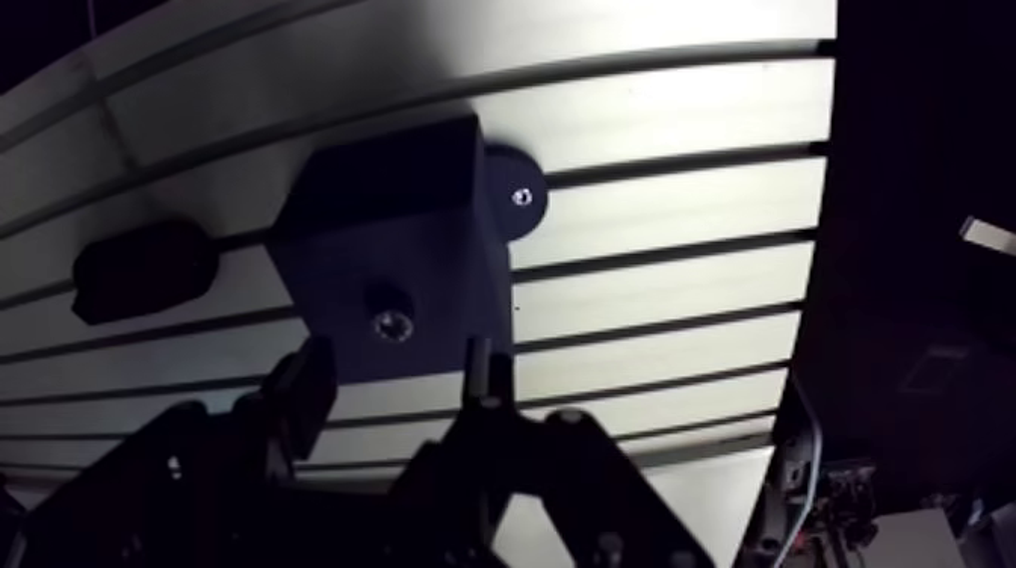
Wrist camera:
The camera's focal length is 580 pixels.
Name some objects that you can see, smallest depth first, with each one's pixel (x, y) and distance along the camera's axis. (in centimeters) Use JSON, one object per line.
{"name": "dark blue box", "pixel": [389, 250], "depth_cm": 18.9}
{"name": "black oval object", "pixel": [516, 188], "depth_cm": 24.0}
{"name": "black oval object", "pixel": [156, 268], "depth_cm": 26.2}

